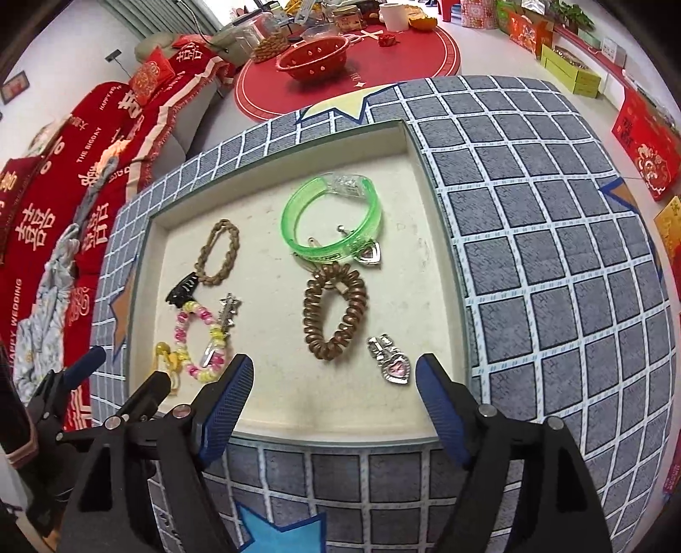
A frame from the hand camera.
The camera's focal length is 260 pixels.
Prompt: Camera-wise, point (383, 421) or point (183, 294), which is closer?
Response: Point (383, 421) is closer to the camera.

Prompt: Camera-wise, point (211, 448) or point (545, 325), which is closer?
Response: Point (211, 448) is closer to the camera.

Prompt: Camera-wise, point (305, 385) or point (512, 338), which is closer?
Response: Point (512, 338) is closer to the camera.

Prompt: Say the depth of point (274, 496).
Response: I'd say 150mm.

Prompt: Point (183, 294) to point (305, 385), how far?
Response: Around 136mm, point to point.

